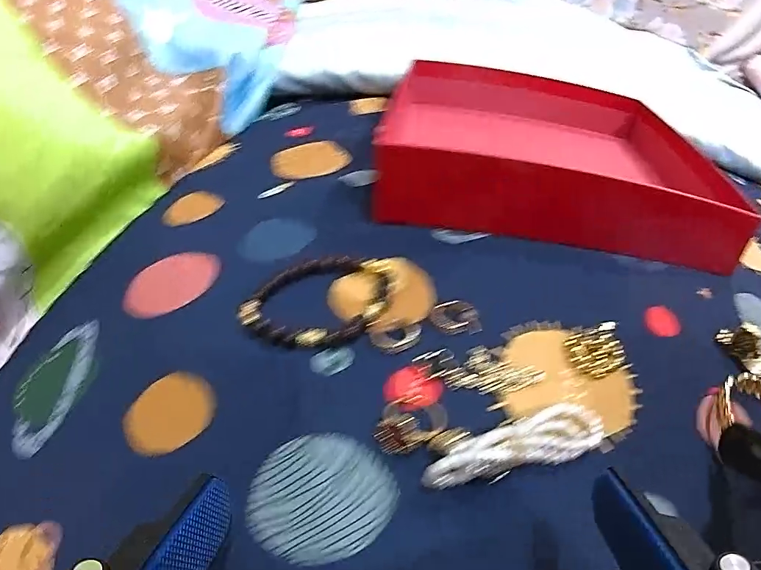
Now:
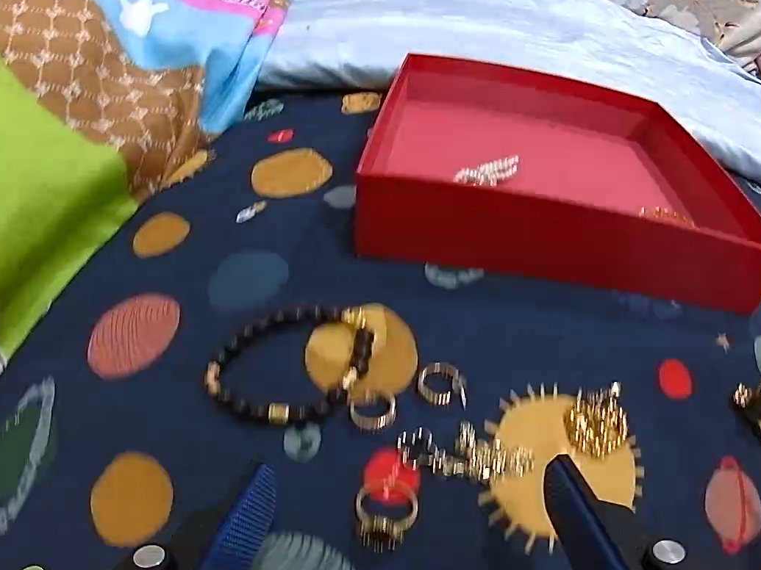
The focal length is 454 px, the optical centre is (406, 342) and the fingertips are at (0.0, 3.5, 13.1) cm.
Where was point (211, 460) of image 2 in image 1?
[247, 376]
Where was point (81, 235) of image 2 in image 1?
[112, 213]
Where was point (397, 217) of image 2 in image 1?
[413, 183]
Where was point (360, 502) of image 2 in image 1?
[386, 408]
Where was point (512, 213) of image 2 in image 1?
[514, 180]
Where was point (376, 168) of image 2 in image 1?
[392, 141]
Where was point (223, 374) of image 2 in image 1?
[261, 308]
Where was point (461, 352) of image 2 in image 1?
[473, 292]
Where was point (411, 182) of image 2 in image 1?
[425, 150]
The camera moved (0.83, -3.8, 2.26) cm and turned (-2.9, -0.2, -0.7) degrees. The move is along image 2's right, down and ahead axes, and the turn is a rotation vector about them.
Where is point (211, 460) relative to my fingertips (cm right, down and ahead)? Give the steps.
In image 1: (247, 376)
Lens distortion: too large to triangulate
Estimated depth ~ 14.7 cm
Right of the camera ~ -7.0 cm
Down from the camera ~ 4.2 cm
From the fingertips = (right, down, depth) - fingertips = (-7.0, 4.2, 14.7) - (0.0, 3.5, 13.1) = (-7.0, 0.7, 1.6) cm
Would closing now pinch that exact spot? no
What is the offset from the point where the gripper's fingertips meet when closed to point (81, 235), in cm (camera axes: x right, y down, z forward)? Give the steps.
In image 1: (112, 213)
Lens distortion: too large to triangulate
Estimated depth ~ 21.6 cm
Right of the camera ~ -19.6 cm
Down from the camera ~ -6.5 cm
From the fingertips = (right, down, depth) - fingertips = (-19.6, -6.5, 21.6) - (0.0, 3.5, 13.1) = (-19.6, -10.0, 8.5) cm
Would closing now pinch that exact spot? no
